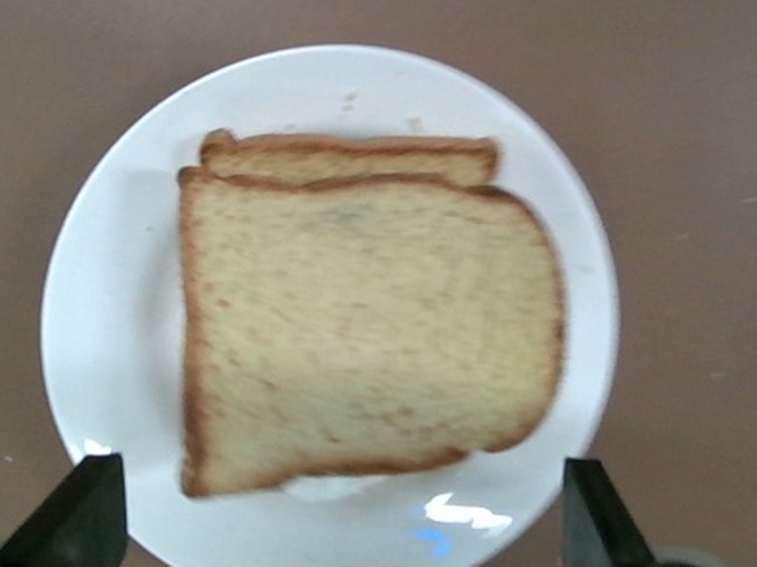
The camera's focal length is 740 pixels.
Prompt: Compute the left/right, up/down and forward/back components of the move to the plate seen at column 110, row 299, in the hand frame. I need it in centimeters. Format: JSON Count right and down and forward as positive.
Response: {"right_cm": -10.1, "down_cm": -0.9, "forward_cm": 12.7}

